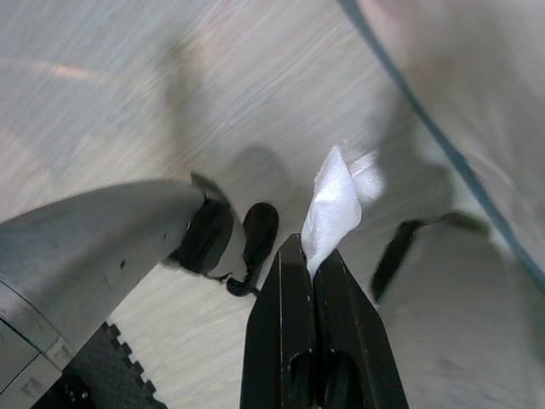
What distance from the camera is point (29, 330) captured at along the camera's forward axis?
0.537ft

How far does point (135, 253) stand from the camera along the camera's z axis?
243 millimetres

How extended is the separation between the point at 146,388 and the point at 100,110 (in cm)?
60.7

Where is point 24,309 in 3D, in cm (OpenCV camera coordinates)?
(-12.0, 5.3, 16.6)

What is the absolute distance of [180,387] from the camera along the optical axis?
2.387 feet

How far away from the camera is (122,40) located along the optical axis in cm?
68.9

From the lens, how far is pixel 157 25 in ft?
2.175

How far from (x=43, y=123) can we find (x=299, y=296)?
88.1 centimetres

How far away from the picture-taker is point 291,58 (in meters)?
0.595

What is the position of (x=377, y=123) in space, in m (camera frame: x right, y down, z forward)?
(0.173, -0.126, 0.568)

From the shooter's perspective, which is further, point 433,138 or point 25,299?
point 433,138

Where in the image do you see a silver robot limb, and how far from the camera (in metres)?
(94, 247), 0.208 metres

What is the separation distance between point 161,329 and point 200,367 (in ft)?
0.375

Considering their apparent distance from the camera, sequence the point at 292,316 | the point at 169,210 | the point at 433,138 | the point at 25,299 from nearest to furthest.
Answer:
the point at 292,316 < the point at 25,299 < the point at 169,210 < the point at 433,138

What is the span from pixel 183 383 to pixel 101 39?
73.3 centimetres

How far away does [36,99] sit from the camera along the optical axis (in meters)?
0.766

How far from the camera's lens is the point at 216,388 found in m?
0.702

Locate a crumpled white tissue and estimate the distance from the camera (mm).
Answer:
(336, 200), 77 mm

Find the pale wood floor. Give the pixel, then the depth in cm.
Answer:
(255, 77), 61.7 cm

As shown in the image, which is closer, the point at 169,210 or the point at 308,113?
the point at 169,210
